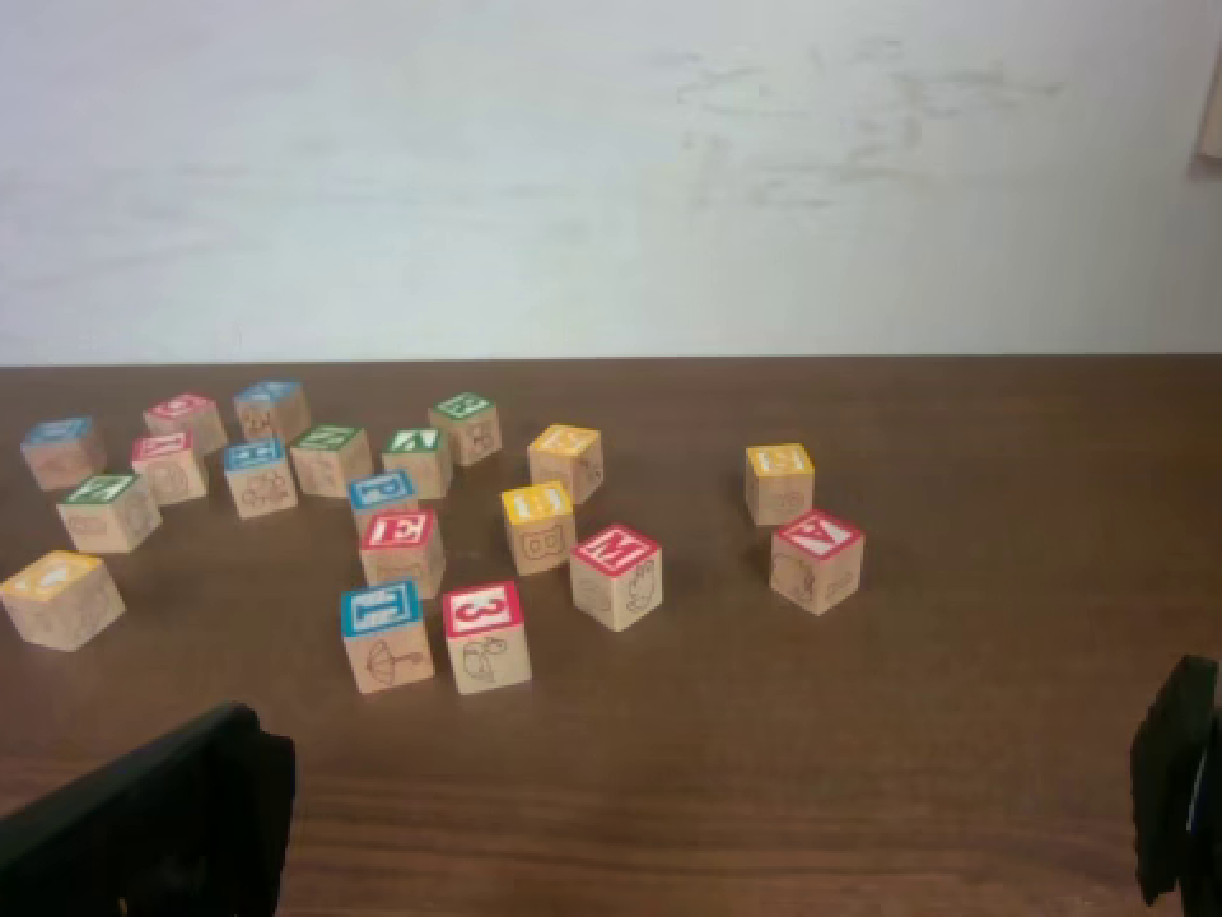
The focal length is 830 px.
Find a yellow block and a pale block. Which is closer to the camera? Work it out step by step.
Yellow block: at (538, 500), depth ≈ 40.2 cm
Pale block: at (617, 582), depth ≈ 35.2 cm
Comparison: 35.2 < 40.2
Answer: pale block
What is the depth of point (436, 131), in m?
0.55
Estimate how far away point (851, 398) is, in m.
0.56
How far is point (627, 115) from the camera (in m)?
0.54
